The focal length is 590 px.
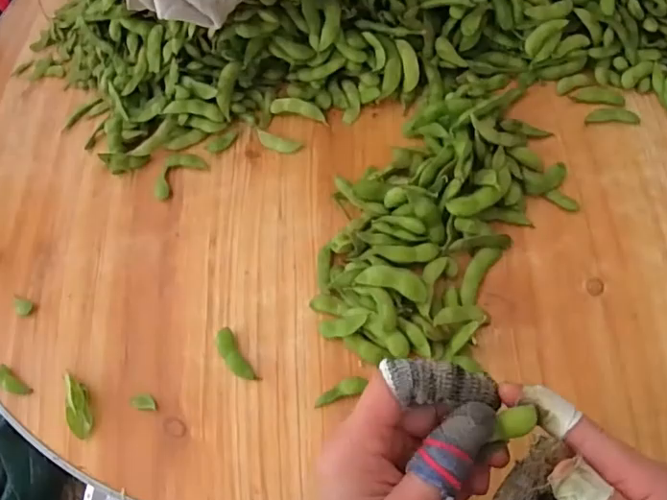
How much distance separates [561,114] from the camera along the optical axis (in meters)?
0.429

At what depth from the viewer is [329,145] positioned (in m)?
0.457

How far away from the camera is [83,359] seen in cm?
42.2

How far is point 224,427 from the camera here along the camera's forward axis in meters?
0.372

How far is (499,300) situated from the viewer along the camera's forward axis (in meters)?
0.373

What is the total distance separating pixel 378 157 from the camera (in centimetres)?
44.4

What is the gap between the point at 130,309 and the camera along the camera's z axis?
430 millimetres
